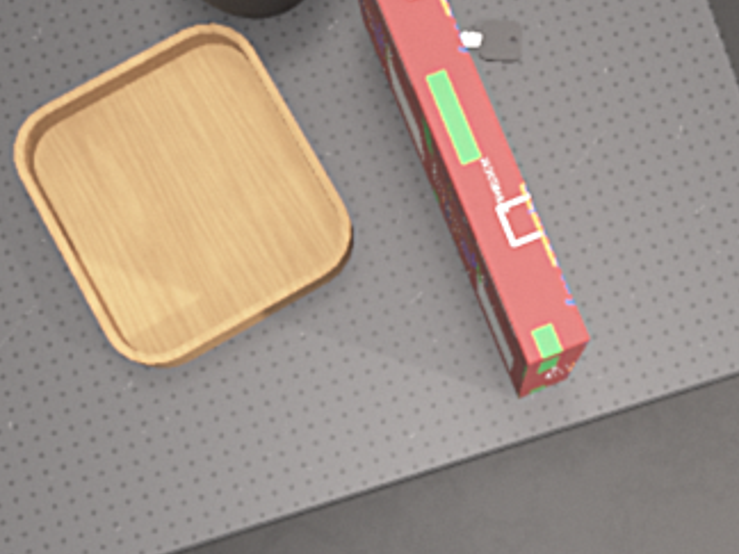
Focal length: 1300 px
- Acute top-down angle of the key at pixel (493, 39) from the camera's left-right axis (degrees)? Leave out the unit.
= 4
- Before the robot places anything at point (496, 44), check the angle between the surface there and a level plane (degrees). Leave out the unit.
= 0
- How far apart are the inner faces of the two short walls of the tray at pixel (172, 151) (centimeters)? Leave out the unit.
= 16.4
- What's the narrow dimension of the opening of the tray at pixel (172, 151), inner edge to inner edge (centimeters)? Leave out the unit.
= 14.7
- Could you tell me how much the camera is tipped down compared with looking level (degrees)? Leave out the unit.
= 78
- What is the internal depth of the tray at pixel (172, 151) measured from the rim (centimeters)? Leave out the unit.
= 1.9
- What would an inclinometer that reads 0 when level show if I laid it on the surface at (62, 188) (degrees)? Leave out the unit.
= 1
